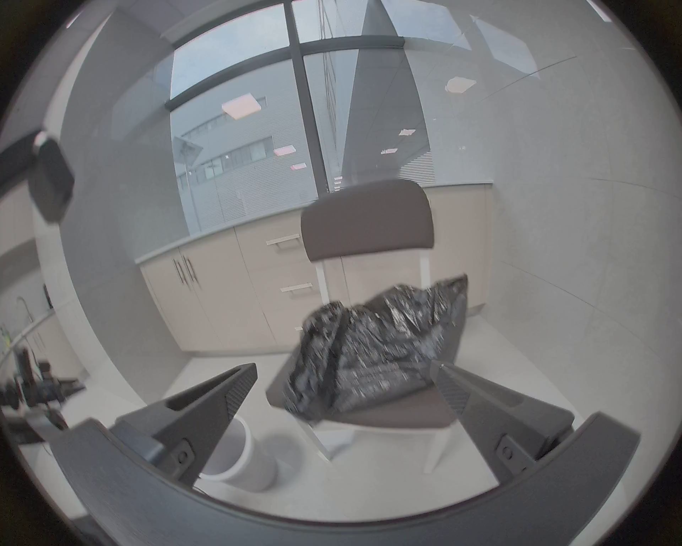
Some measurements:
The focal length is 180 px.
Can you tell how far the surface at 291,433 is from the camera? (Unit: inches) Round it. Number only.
23
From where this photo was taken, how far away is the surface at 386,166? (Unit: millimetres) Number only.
1016
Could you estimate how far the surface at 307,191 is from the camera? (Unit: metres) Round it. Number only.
1.09
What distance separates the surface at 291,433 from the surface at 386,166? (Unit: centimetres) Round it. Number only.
145
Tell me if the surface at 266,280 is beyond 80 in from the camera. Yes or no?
No
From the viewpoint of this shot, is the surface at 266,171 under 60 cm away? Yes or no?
No
